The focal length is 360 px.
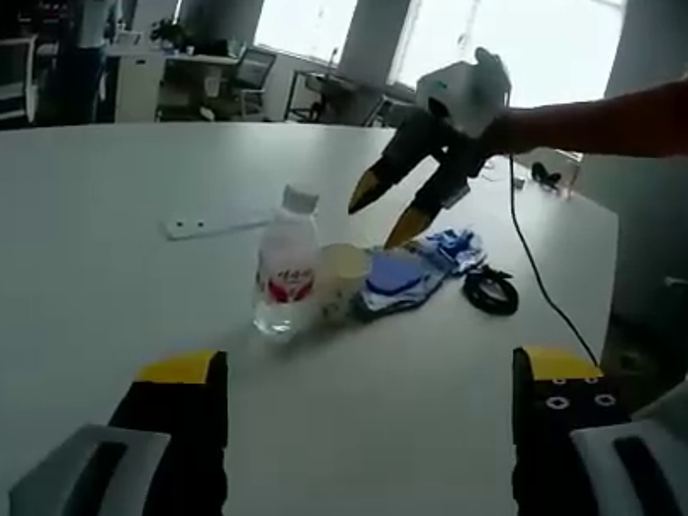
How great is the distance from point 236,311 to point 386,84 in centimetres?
295.0

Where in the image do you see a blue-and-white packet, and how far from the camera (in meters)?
[410, 269], 0.567 meters

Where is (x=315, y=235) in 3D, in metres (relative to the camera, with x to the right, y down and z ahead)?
(-0.028, -0.022, 0.345)

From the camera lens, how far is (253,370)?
0.347m

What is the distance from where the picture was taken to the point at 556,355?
0.096m

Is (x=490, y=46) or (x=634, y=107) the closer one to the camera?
(x=634, y=107)

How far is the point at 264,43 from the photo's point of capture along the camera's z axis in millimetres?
3922

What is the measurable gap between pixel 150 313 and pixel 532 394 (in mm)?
391

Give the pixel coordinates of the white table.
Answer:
(55, 235)

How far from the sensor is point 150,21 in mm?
4178

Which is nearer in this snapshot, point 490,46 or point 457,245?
point 457,245

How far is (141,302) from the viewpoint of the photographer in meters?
0.370

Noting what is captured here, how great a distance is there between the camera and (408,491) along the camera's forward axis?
0.265 meters

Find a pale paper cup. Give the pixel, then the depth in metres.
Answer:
(342, 275), 0.397 metres

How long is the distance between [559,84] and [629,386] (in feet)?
6.631

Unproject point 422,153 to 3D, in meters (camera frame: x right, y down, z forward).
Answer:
(0.080, -0.107, 0.351)

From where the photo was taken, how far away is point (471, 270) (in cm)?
62.2

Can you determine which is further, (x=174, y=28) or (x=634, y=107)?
(x=174, y=28)

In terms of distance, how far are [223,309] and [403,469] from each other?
26.4cm

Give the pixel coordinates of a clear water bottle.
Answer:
(286,287)

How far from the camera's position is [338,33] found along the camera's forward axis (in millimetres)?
3118

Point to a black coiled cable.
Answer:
(493, 289)

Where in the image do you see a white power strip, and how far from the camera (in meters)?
[213, 226], 0.549 meters
